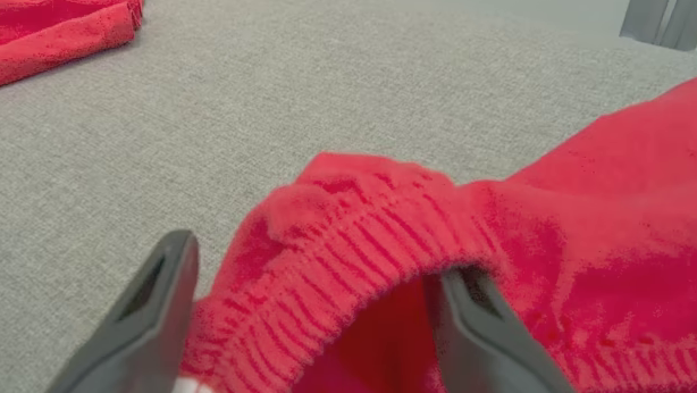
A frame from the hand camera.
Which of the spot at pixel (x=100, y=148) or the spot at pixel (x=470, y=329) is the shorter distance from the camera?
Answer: The spot at pixel (x=470, y=329)
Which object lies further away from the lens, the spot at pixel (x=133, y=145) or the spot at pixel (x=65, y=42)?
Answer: The spot at pixel (x=65, y=42)
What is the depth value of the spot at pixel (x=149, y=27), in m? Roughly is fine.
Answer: About 0.37 meters
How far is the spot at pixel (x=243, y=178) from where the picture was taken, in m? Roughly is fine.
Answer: About 0.25 meters
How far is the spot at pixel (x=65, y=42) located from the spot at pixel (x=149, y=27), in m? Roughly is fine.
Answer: About 0.06 meters
